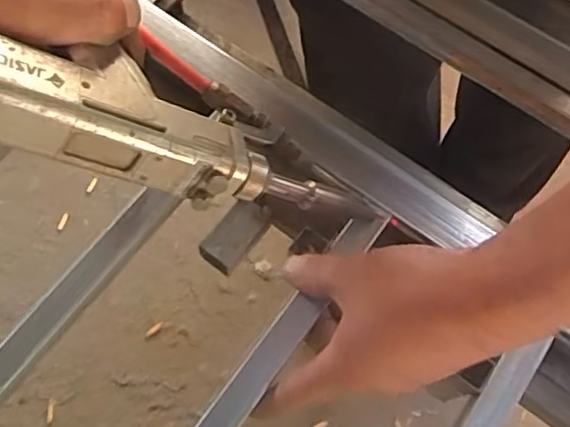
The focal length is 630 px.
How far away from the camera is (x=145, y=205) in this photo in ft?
1.33

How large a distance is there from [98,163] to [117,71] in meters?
0.05

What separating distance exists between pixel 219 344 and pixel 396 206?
0.81 metres

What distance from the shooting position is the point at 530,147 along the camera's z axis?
74.0cm

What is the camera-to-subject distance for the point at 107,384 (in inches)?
43.71

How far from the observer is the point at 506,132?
737mm

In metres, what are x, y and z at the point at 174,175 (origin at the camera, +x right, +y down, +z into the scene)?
(-0.054, -0.019, 0.309)

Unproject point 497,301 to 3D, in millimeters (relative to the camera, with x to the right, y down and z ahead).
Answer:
(91, 37, 272)

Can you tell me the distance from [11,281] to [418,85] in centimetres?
81.3

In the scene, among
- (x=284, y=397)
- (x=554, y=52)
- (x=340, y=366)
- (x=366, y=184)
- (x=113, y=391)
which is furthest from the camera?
(x=113, y=391)

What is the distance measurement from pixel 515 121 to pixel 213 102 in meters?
0.47

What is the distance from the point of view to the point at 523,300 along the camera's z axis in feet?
0.87

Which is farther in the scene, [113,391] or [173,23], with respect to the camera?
[113,391]

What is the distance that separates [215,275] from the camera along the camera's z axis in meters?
1.18

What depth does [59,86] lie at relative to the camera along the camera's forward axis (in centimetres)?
27.4

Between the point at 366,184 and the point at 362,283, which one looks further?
the point at 366,184

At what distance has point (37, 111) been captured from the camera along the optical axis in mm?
262

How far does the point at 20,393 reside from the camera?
1097 mm

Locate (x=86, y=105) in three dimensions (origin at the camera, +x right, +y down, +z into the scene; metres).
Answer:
(-0.088, -0.048, 0.275)

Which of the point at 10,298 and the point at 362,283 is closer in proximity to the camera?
the point at 362,283

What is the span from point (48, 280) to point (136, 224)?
869 millimetres

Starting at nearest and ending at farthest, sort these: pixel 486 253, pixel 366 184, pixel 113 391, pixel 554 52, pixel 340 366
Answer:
pixel 486 253 → pixel 340 366 → pixel 366 184 → pixel 554 52 → pixel 113 391

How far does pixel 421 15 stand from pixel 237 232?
22.0cm
